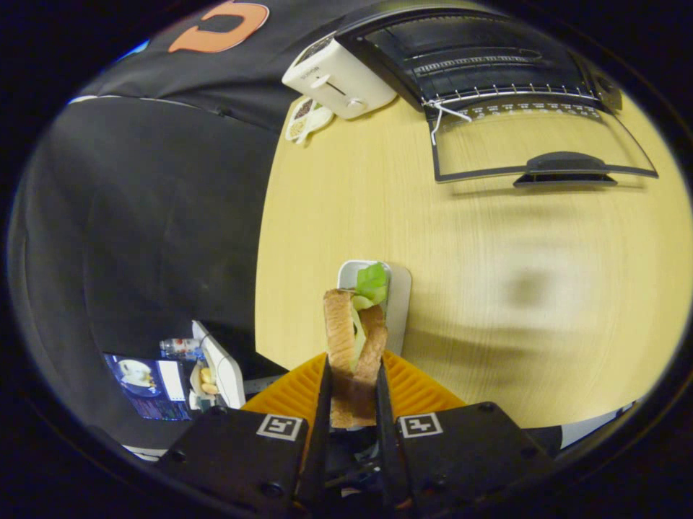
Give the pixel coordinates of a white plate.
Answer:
(396, 303)

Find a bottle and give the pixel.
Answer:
[180, 345]

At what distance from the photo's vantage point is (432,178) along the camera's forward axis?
0.274 meters

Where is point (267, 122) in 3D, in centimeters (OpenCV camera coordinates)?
(-30.6, -59.6, 69.7)

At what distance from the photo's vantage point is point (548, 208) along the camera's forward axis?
17.8 cm

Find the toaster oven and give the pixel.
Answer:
[485,61]

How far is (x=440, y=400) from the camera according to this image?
3.16 inches

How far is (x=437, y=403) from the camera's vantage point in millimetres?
78

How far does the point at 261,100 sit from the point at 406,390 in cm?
90.7

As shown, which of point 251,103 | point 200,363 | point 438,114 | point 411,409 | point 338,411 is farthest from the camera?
point 200,363

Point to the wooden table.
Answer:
(499,274)

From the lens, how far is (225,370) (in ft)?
2.070

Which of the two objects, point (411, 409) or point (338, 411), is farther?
point (338, 411)

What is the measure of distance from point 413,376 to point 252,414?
8.4 cm

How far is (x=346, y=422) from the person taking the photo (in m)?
0.106

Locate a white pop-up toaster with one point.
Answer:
(336, 79)

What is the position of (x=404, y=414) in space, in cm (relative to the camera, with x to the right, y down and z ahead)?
(2.3, 7.4, 7.3)

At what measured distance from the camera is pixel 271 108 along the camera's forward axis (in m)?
0.618

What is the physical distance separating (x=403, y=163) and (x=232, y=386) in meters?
0.864

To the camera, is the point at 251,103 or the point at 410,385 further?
the point at 251,103

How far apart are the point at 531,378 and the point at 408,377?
7.79 inches

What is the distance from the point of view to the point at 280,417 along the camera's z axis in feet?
0.218

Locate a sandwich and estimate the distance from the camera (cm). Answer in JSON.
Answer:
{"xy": [354, 345], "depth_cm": 12.4}
